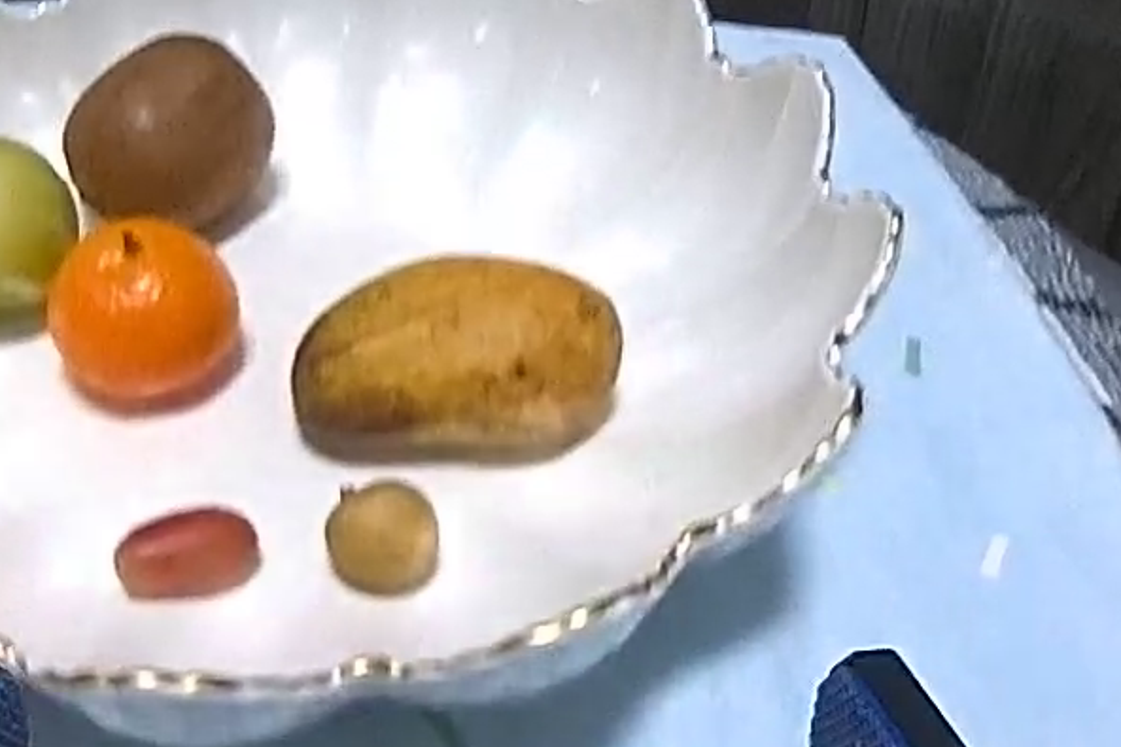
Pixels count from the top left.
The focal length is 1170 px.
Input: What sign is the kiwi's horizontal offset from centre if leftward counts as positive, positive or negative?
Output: positive
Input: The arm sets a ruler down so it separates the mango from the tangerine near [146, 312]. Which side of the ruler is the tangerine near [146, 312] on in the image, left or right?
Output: left
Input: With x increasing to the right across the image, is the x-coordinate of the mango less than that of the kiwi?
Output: no
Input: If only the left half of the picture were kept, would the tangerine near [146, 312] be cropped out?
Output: no
